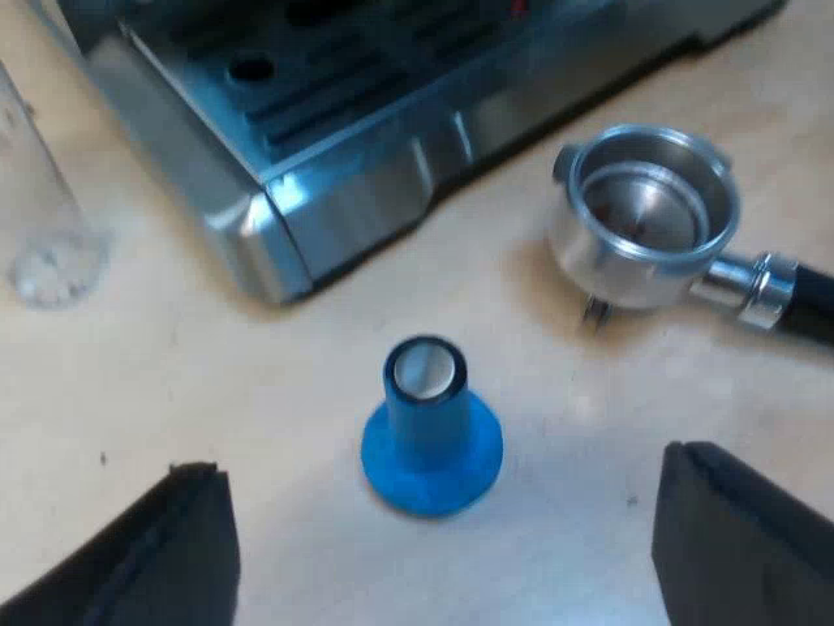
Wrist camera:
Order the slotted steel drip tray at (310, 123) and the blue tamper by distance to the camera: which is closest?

The blue tamper

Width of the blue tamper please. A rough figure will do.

0.05m

